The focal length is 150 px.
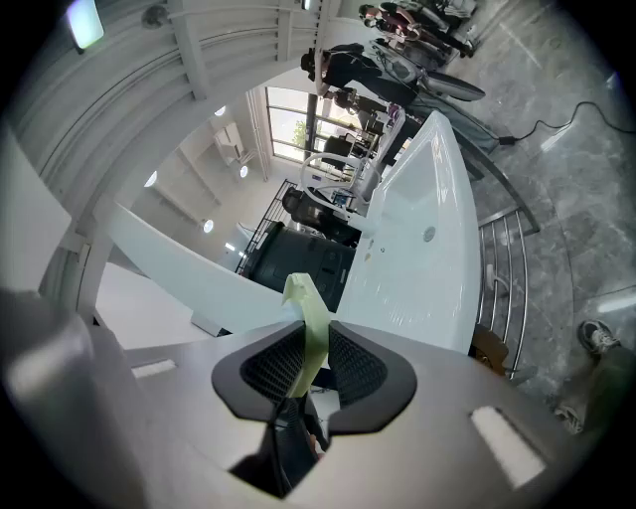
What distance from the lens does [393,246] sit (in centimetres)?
53.2

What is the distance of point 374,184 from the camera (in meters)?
1.274

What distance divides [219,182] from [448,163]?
23.279 ft

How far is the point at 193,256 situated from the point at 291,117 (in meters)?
6.009

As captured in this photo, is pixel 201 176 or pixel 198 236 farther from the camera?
pixel 198 236

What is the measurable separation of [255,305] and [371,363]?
571 millimetres

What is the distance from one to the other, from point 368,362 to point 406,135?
1.279 metres

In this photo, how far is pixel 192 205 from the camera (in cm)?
444.7

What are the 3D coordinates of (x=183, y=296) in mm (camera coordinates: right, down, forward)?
(-575, 202, 495)

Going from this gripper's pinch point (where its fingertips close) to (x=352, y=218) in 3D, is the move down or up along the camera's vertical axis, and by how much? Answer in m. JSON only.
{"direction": "up", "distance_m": 0.175}

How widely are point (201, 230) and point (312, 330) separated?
6.932 m

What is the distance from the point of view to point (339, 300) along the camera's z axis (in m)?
0.874

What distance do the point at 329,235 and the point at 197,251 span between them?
5.966m

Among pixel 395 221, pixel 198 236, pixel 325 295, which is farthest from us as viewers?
pixel 198 236

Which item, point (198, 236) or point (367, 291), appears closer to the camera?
point (367, 291)

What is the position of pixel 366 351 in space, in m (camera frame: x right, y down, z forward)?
(0.024, 0.051, 0.065)

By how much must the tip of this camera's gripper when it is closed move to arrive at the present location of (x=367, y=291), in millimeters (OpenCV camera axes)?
(172, 91, 381)

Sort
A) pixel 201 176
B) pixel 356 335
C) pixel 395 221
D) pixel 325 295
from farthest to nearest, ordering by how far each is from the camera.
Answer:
pixel 201 176, pixel 325 295, pixel 395 221, pixel 356 335

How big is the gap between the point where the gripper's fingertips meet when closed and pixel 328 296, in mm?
804

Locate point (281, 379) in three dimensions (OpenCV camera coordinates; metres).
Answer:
(-0.023, 0.081, 0.075)

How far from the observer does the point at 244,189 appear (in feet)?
20.274

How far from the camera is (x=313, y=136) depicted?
4.767 metres

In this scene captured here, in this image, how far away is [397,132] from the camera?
822 mm

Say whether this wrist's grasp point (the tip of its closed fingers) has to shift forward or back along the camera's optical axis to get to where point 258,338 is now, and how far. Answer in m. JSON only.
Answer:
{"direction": "back", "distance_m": 0.034}

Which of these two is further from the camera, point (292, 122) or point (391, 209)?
point (292, 122)

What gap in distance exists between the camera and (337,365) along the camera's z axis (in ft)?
0.291

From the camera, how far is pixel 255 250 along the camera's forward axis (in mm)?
856
